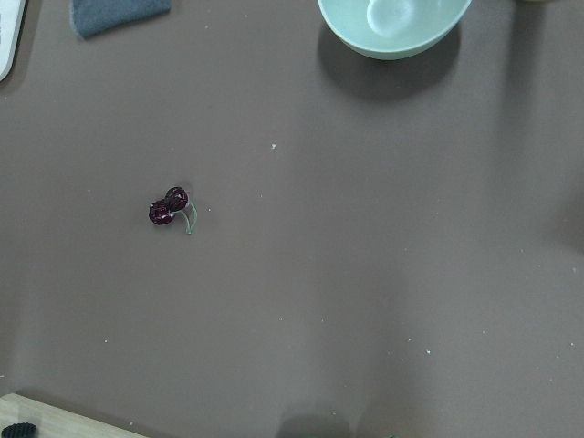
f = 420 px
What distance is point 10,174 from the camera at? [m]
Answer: 0.512 meters.
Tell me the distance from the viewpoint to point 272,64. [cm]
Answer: 43.7 centimeters.
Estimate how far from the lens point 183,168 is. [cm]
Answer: 45.5 centimeters.
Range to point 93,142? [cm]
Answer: 48.5 centimeters.
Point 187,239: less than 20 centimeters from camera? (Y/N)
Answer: N.
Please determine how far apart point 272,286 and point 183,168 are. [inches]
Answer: 6.3 inches.
